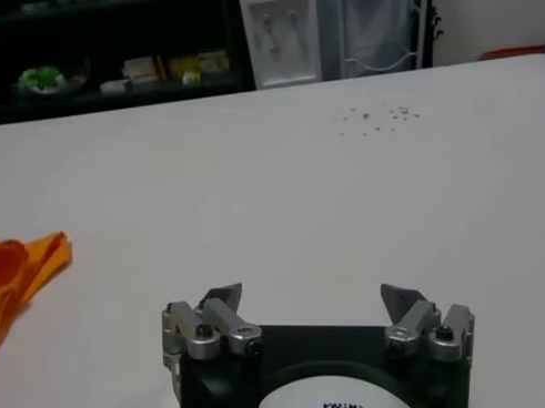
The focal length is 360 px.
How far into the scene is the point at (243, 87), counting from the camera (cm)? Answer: 172.6 cm.
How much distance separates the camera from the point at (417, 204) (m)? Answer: 0.354 m.
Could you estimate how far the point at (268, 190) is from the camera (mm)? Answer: 415 mm.
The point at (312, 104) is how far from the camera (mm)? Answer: 576 mm.
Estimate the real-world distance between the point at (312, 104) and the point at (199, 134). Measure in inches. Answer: 7.2 in.
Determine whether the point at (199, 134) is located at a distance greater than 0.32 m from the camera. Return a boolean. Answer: True
